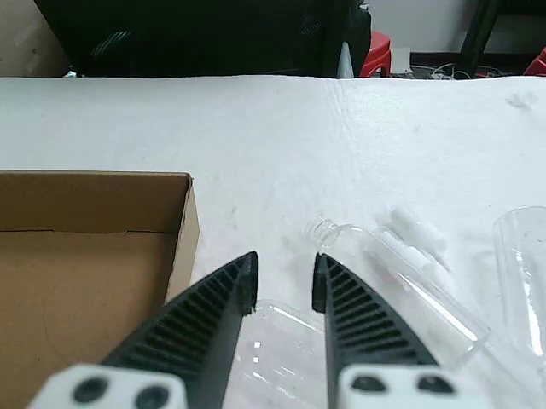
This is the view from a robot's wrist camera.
Q: How far off is the surface at (x=370, y=279) from whoever took this picture? Use m.
A: Depth: 0.244 metres.
Q: How far off is the surface at (x=323, y=115) from whoever took this picture? Use m.
A: Depth: 0.377 metres.
Q: How far off is the surface at (x=312, y=352) from whoever took this picture? Use m.
A: Depth: 0.215 metres.
